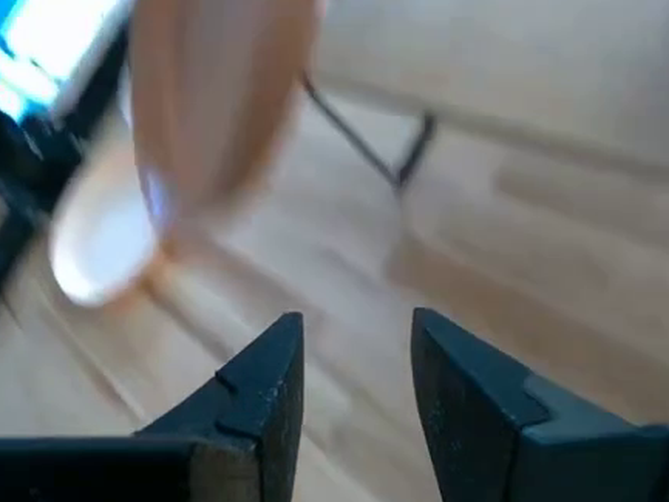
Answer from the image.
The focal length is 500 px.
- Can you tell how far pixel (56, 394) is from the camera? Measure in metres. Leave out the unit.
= 0.524
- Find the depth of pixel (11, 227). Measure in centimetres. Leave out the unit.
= 64.3
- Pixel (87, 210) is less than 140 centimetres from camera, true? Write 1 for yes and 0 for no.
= 1
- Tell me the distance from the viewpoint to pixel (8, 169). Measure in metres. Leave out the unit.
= 0.586
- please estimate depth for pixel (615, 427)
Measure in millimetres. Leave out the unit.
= 63
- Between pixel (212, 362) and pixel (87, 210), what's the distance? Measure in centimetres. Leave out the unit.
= 29.4
